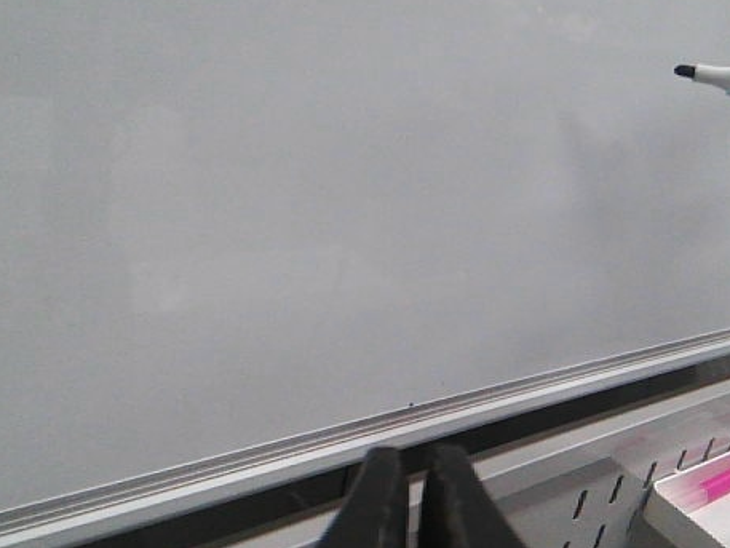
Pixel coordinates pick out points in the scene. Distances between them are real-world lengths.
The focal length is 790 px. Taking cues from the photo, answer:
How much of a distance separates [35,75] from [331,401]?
0.170m

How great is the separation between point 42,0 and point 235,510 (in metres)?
0.204

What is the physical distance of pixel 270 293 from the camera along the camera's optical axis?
0.290m

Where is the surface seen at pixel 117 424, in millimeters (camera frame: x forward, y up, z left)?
(276, -51, 84)

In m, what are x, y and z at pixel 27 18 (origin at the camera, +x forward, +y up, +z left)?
(0.214, 0.066, 0.087)

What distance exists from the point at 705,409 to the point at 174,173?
44.7 cm

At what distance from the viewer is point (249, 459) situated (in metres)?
0.314

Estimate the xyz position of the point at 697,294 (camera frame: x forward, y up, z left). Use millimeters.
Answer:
(482, -13, -208)

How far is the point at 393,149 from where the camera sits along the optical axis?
297 mm

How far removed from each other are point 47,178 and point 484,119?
16.7cm

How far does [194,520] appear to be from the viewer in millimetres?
315

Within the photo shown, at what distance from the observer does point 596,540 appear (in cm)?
55.3

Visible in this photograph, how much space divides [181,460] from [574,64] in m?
0.228

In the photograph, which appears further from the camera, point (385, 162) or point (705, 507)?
point (705, 507)

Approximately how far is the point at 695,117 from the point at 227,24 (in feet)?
0.879

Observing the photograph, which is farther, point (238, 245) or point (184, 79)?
point (238, 245)

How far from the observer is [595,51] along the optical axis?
341 mm

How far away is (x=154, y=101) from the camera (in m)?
0.240

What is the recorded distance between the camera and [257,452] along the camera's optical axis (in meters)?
0.316

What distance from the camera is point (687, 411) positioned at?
1.753ft

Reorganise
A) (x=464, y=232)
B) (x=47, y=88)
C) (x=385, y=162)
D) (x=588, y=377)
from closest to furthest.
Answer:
(x=47, y=88)
(x=385, y=162)
(x=464, y=232)
(x=588, y=377)

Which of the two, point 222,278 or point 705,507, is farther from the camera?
point 705,507

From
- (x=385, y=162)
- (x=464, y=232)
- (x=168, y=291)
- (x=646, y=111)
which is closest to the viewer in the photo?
(x=168, y=291)
